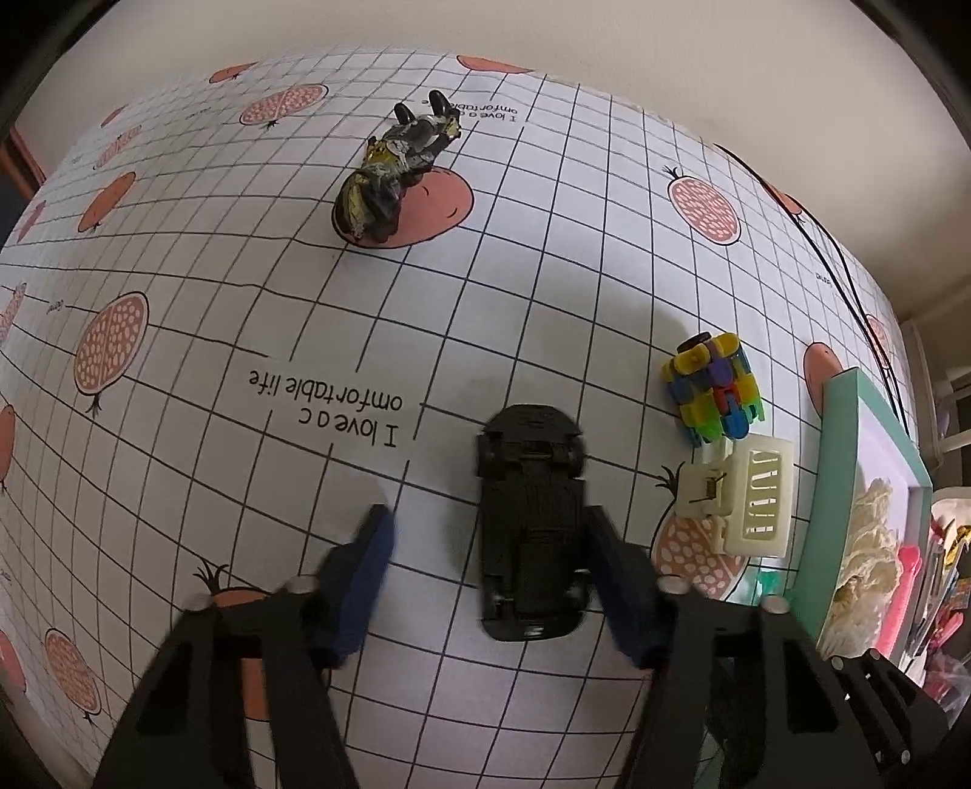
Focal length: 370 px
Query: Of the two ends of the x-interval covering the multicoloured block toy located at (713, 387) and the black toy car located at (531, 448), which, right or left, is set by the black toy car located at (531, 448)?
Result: left
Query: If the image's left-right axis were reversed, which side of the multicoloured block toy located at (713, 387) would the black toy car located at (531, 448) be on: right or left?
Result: right
